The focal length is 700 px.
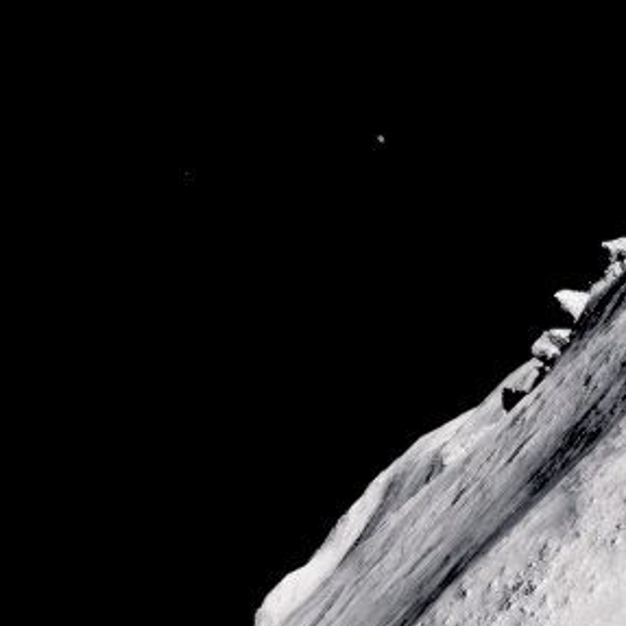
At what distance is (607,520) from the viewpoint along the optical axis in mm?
6306

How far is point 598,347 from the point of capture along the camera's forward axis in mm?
23499

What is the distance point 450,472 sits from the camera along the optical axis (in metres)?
26.8

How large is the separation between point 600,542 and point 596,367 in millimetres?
15050

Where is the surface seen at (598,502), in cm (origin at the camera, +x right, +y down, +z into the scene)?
(301, 200, 674)

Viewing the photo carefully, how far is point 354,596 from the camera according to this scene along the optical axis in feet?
70.3

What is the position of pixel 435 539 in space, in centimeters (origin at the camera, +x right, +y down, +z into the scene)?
(327, 616, 1785)

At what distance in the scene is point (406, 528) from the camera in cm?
2429

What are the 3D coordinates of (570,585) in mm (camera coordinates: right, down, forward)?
(2340, 2496, 5757)

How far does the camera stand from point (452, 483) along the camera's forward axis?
2423cm

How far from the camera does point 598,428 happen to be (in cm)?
1107

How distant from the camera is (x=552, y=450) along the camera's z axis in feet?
44.2

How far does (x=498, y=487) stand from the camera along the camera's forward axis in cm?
1673
